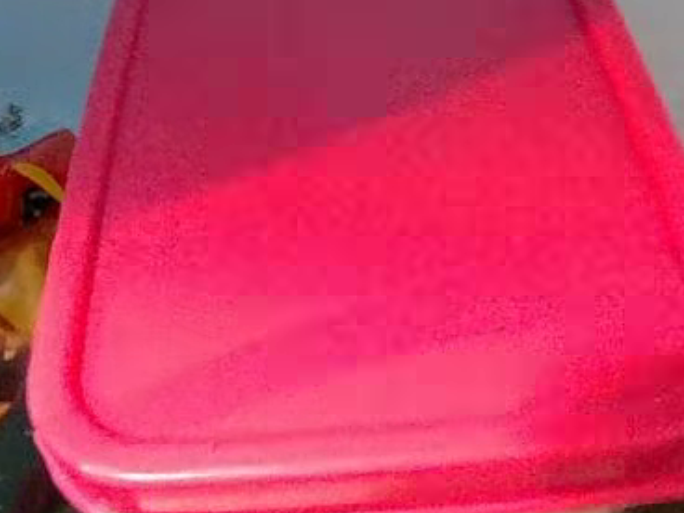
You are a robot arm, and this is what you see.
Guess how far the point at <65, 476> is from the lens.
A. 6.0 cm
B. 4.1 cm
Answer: A. 6.0 cm
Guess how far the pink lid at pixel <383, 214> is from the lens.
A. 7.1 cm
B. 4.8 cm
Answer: A. 7.1 cm
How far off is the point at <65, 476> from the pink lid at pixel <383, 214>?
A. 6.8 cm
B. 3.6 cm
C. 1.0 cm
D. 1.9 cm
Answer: B. 3.6 cm
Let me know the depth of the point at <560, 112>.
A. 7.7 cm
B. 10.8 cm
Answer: A. 7.7 cm
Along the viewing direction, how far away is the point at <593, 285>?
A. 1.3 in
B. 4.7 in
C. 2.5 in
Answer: C. 2.5 in
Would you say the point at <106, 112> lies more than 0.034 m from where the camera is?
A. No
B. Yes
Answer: B. Yes
